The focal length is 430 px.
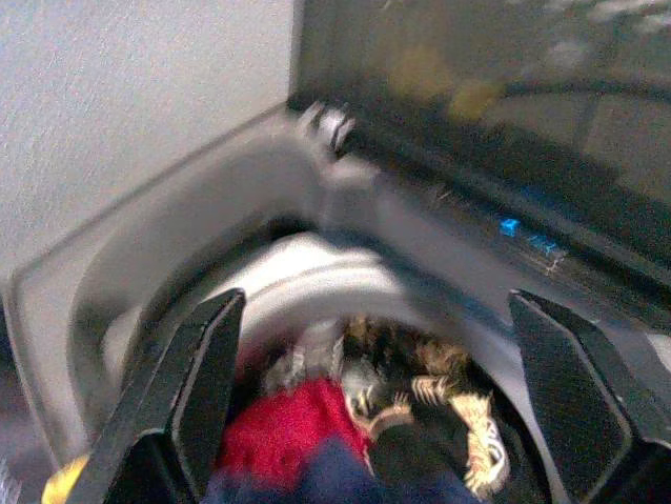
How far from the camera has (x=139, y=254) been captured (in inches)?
11.76

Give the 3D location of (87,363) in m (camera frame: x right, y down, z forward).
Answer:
(-0.146, 0.066, 0.250)

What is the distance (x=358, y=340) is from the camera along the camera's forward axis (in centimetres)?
50.6

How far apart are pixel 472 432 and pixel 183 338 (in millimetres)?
430

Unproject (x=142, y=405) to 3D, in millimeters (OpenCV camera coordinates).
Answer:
(-32, 25, 70)

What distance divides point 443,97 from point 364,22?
3.25 inches

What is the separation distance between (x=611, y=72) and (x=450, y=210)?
5.05 inches

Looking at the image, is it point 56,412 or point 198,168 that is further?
point 198,168

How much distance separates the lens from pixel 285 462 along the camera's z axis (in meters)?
0.378

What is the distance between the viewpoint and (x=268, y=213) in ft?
1.218

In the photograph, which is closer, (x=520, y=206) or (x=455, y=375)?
(x=520, y=206)

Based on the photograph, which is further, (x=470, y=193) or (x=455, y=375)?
(x=455, y=375)

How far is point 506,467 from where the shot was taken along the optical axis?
41.6 centimetres

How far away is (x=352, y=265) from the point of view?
43.2 cm

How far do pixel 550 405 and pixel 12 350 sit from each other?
10.91 inches

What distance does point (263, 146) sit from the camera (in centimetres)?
34.7

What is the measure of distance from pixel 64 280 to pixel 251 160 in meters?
0.157

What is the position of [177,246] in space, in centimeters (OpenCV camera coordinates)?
(-12.0, -0.4, 32.1)

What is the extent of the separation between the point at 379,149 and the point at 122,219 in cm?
19.9

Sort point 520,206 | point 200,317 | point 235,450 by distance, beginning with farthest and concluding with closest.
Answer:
point 235,450 → point 520,206 → point 200,317

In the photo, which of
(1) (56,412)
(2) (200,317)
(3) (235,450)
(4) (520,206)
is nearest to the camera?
(2) (200,317)

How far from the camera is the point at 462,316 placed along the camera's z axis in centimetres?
42.3

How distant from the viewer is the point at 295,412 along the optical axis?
0.420m
